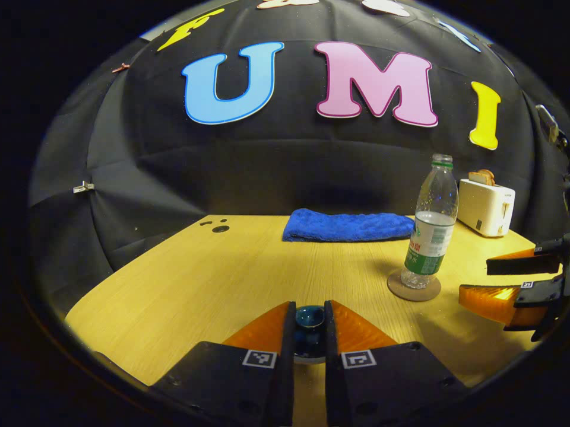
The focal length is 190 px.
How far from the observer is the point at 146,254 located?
0.395m

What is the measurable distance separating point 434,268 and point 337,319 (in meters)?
0.191

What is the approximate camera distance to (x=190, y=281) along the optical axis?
293 millimetres

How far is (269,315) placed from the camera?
0.118 m

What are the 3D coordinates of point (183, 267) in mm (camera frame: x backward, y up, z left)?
(-343, -127, 217)

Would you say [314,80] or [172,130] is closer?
[314,80]

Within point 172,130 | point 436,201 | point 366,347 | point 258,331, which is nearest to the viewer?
point 366,347

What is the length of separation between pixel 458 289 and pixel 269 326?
0.297 meters

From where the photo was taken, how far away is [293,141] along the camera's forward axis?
1.572ft

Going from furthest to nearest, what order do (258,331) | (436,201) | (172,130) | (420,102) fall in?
1. (172,130)
2. (420,102)
3. (436,201)
4. (258,331)

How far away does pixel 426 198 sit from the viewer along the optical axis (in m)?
0.185

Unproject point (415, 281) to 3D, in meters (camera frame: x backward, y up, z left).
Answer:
(-0.211, -0.115, -0.188)

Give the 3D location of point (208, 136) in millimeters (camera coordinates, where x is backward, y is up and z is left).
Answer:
(-502, 267, 242)

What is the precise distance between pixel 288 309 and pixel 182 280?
0.268 meters

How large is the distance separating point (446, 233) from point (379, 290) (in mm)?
137

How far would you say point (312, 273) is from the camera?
31.0 cm

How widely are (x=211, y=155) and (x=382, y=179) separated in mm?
522

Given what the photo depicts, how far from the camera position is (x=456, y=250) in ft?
0.936

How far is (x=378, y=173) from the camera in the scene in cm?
47.2

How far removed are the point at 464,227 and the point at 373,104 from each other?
1.630 feet

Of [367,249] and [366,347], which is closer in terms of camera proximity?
[366,347]

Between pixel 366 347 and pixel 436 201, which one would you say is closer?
pixel 366 347

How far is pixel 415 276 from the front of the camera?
0.209 metres
